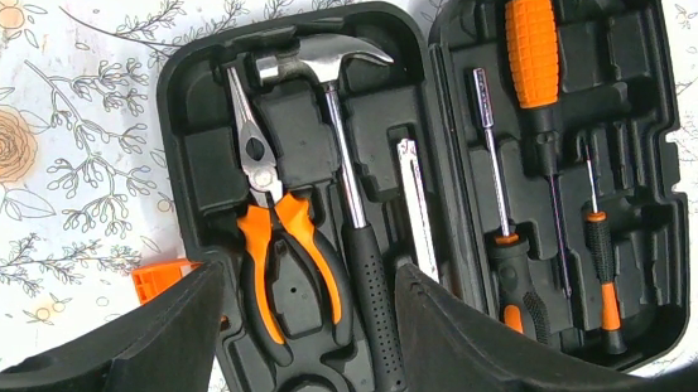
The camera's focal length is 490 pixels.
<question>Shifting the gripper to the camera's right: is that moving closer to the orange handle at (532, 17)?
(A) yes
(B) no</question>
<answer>(A)</answer>
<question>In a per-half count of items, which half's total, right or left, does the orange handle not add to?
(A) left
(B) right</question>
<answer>(A)</answer>
